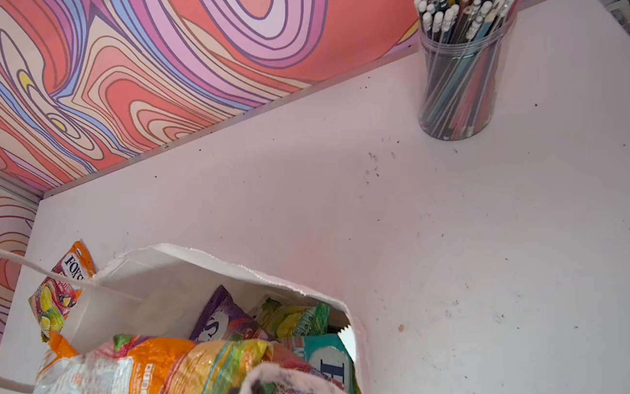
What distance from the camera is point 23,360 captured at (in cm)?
51.4

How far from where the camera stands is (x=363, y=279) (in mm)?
435

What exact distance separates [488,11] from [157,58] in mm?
468

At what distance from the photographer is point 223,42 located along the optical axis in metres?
0.54

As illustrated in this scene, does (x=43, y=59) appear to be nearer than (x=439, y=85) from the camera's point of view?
No

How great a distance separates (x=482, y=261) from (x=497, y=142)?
0.15 meters

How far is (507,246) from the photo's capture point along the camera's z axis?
0.42m

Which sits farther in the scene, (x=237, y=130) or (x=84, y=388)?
(x=237, y=130)

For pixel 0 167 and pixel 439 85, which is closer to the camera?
pixel 439 85

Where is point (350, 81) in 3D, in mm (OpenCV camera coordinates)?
(51, -181, 587)

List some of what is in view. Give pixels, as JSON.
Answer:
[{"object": "purple packet", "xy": [222, 319]}, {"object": "paper bag", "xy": [156, 275]}]

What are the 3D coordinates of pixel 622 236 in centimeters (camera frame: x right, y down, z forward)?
(29.2, 3.9, 39.7)

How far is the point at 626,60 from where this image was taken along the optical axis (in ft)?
1.57

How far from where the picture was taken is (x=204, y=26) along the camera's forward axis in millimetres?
508

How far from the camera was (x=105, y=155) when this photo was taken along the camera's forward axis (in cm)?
68.1

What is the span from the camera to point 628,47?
484mm

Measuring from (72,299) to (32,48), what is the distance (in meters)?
0.42

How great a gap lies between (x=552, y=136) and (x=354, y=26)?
0.30m
